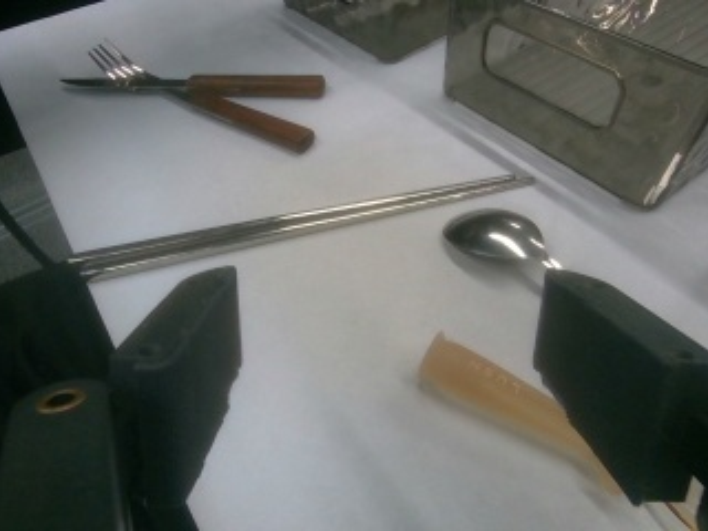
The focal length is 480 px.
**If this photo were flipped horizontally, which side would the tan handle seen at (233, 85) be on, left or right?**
right

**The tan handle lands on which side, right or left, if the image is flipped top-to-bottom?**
left

